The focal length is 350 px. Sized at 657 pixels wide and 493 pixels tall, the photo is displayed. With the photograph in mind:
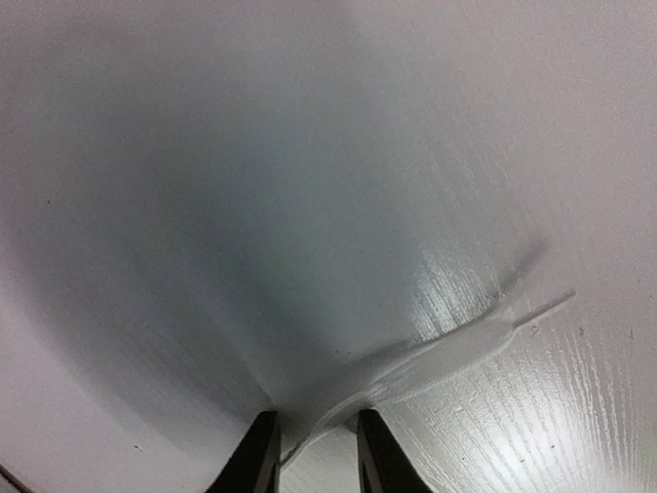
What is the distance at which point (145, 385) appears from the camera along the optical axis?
0.298 ft

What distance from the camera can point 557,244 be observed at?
0.075 m

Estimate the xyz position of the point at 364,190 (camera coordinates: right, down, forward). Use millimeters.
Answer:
(9, -12, 72)

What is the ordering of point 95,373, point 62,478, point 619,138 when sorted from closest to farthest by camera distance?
point 619,138, point 95,373, point 62,478

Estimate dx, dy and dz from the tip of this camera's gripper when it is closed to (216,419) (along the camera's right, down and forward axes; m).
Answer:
(-0.031, -0.001, 0.001)

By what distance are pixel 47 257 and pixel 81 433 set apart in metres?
0.075

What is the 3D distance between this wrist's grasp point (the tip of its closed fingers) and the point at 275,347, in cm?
3.0

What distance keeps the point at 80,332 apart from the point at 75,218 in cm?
3.5

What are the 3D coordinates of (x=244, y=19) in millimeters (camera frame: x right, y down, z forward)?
(-16, -47, 61)

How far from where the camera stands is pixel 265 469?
0.066 meters

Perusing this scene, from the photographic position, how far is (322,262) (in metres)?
0.077

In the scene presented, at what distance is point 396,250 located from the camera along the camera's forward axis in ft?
0.250

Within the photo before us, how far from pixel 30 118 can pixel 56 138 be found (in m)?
0.012

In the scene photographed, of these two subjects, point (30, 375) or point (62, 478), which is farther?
point (62, 478)

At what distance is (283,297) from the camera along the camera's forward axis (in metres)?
0.080

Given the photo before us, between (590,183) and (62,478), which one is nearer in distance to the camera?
(590,183)

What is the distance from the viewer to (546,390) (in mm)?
91

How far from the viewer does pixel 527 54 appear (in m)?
0.061

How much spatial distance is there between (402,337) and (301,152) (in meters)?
0.050

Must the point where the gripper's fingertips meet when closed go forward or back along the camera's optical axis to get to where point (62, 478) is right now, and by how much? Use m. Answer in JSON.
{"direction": "forward", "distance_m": 0.023}

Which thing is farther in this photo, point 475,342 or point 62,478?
point 62,478

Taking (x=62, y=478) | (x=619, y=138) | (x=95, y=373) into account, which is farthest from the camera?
(x=62, y=478)

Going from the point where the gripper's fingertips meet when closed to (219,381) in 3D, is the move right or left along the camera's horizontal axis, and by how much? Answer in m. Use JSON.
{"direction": "left", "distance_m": 0.027}

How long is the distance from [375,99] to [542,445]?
0.432 feet

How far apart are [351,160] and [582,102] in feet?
0.195

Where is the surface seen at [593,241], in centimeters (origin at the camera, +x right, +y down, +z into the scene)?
(7.3, -0.1, 7.5)

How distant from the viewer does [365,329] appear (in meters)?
0.083
